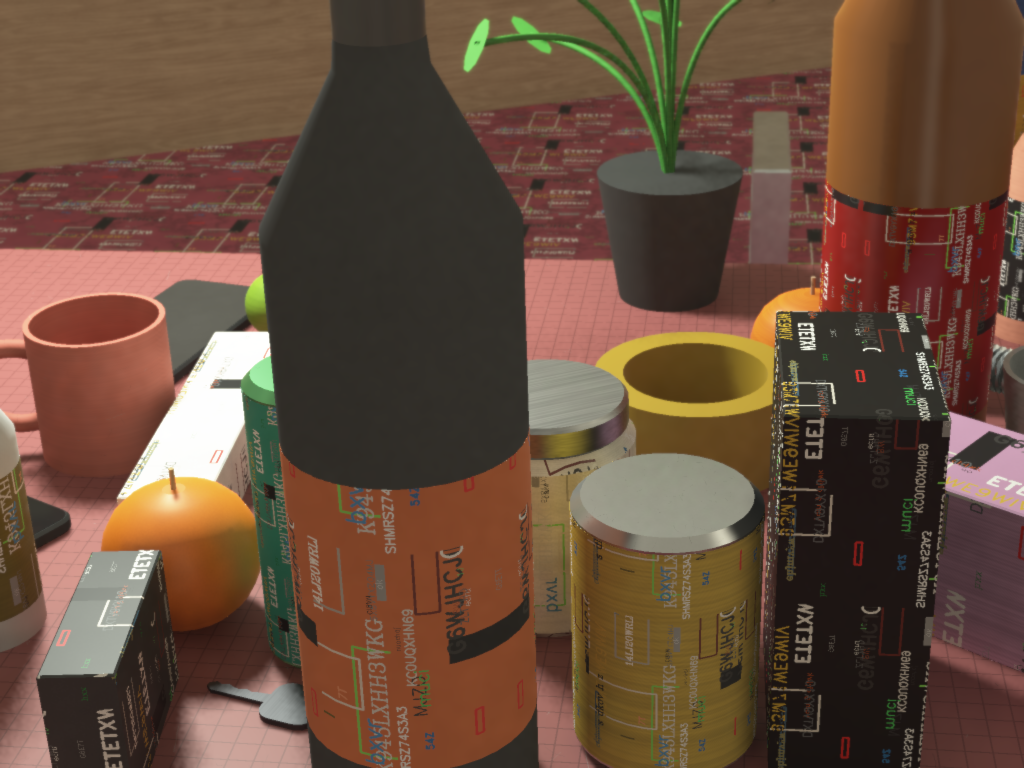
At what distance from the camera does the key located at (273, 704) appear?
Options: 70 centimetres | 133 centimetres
70 centimetres
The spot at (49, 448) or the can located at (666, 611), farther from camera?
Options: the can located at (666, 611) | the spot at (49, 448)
the spot at (49, 448)
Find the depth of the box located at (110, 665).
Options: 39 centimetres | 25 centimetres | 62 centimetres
62 centimetres
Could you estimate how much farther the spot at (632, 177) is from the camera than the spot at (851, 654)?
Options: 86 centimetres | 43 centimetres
43 centimetres
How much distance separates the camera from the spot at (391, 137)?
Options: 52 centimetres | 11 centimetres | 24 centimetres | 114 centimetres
52 centimetres
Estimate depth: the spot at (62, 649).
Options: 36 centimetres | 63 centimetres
63 centimetres
